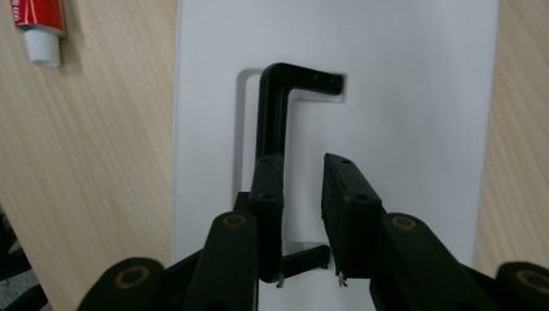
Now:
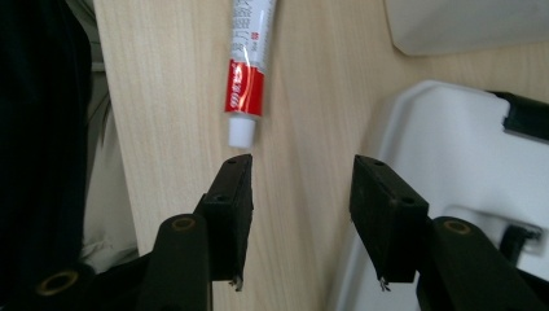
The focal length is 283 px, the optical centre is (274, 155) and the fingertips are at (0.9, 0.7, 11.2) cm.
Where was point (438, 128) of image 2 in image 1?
out of view
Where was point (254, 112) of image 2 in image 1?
[49, 24]
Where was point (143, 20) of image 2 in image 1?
out of view
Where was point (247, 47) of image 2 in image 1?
out of view
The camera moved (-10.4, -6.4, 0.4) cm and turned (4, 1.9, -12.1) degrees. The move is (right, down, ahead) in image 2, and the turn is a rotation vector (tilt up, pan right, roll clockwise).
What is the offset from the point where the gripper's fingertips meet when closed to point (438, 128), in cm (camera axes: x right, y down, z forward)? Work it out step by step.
Match in image 1: out of view, so can't triangulate
Depth ≈ 14.8 cm
Right of the camera = (x − centre x) × depth / focal length = (438 − 274) × 14.8 / 283 = 8.6 cm
Down from the camera = (y − centre y) × depth / focal length = (128 − 155) × 14.8 / 283 = -1.4 cm
Offset = (right, down, depth) − fingertips = (8.6, -1.4, 14.8) − (0.9, 0.7, 11.2) = (7.7, -2.1, 3.6) cm
Between the fingers? no
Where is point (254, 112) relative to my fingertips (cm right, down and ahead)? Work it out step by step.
Match in image 1: (49, 24)
Lens distortion: small
Without the rotation = (49, 24) rotated by (-4, -1.9, 12.1) degrees = (72, 0)
Disparity in x = 72 − 254 = -182 px
Pixels from centre = 72 − 274 = -202 px
Depth = (focal length × move right − pixels from centre × move ahead) / disparity = (283 × (-10.4) − (-202) × 0.4) / (-182) = (-2943.2 − (-80.8)) / (-182) = -2862.4 / (-182) = 15.7 cm
Right of the camera = (x − centre x) × depth / focal length = (254 − 274) × 15.7 / 283 = -1.1 cm
Down from the camera = (y − centre y) × depth / focal length = (112 − 155) × 15.7 / 283 = -2.4 cm
Offset = (right, down, depth) − fingertips = (-1.1, -2.4, 15.7) − (0.9, 0.7, 11.2) = (-2.0, -3.1, 4.5) cm
Between the fingers? no
